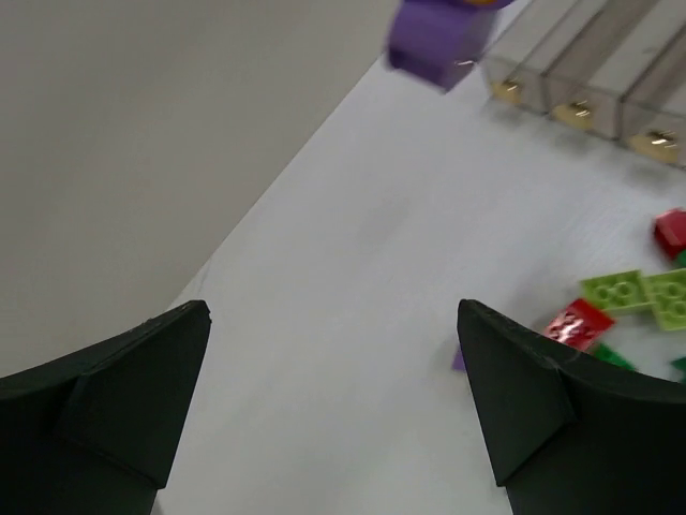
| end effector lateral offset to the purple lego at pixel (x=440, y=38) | Right by 48 mm |
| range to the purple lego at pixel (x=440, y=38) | 183 mm |
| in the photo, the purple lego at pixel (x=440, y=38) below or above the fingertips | Above |
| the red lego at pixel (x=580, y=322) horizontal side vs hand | Right |
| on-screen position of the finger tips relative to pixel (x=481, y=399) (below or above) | Above |
